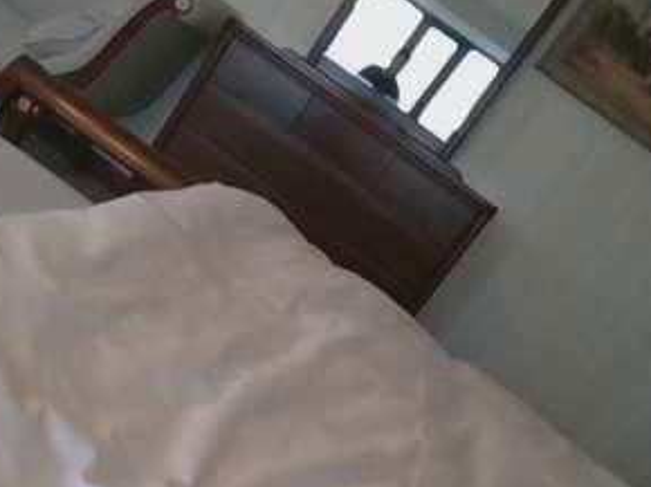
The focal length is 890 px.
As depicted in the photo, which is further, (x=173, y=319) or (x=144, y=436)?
(x=173, y=319)

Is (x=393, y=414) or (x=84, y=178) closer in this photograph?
(x=393, y=414)

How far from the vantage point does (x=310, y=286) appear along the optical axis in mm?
1384

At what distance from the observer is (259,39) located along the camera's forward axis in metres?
3.15

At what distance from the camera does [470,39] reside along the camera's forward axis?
3510 millimetres

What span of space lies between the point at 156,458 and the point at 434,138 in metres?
3.06

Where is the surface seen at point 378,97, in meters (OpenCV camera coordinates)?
(0.197, -0.555, 3.565)

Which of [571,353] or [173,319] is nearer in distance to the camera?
[173,319]

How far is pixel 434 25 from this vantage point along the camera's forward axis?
11.531 feet

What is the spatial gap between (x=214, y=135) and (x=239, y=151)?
10.4 cm

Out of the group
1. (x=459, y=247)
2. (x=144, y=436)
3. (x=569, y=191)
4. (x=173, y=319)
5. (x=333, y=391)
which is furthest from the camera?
(x=569, y=191)

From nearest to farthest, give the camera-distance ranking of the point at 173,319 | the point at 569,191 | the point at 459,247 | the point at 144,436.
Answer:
the point at 144,436, the point at 173,319, the point at 459,247, the point at 569,191

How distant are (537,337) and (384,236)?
2.891 ft

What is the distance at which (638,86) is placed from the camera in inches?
137.26

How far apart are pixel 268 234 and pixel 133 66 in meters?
1.76

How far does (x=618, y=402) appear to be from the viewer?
3.61 meters

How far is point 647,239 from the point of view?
3.54 m

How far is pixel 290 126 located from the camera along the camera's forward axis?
3.17 metres

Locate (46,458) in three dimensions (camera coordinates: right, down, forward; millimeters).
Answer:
(-168, 129, 510)

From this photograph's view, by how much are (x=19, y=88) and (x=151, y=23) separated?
1.26m

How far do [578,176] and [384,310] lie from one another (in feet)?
7.26

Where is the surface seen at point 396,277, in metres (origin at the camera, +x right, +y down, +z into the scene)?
(0.246, 0.124, 3.179)

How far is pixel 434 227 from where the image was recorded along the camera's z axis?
124.04 inches
